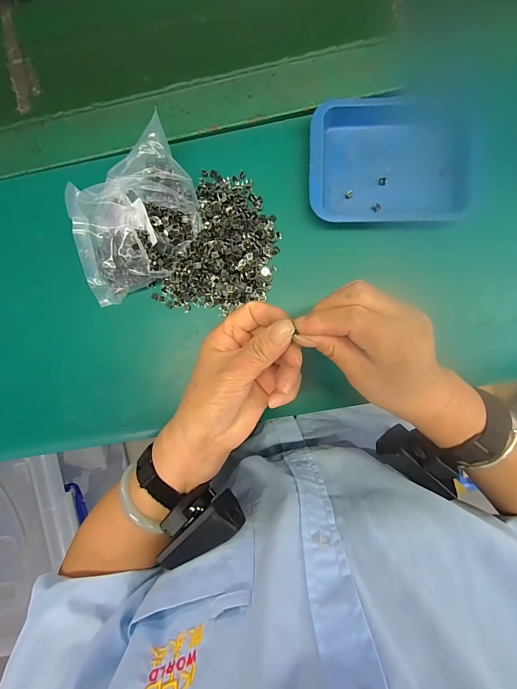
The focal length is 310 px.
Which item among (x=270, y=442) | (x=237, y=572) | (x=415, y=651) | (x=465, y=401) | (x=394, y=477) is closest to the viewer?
(x=415, y=651)

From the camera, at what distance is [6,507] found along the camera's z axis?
0.72 metres

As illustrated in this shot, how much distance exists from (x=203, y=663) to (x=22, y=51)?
1.897 feet

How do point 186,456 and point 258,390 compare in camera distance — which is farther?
point 258,390

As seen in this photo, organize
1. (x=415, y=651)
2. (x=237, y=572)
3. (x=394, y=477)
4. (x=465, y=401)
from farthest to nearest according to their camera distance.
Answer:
1. (x=394, y=477)
2. (x=465, y=401)
3. (x=237, y=572)
4. (x=415, y=651)

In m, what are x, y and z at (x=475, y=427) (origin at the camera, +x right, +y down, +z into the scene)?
(0.161, 0.062, 0.233)

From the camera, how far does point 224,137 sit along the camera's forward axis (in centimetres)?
32.7

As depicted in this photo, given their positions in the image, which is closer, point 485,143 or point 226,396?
point 226,396

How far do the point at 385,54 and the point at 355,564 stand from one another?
0.47 meters

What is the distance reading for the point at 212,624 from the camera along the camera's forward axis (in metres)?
0.19

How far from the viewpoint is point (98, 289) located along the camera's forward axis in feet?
1.05

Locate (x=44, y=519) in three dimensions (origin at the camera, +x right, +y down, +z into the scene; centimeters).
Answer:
(-47.4, 38.7, 69.6)

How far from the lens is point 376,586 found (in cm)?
19.3

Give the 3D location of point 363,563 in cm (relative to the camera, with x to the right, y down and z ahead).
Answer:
(7.0, 14.5, 20.9)

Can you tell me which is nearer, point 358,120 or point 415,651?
point 415,651

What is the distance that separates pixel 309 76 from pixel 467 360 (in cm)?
32.8

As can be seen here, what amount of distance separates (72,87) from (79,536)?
47.4cm

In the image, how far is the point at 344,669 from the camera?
0.501 feet

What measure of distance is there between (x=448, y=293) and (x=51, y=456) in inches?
32.72

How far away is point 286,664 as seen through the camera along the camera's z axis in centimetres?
15.6

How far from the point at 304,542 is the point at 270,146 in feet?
1.19

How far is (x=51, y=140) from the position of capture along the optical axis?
0.34 meters

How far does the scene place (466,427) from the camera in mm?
232
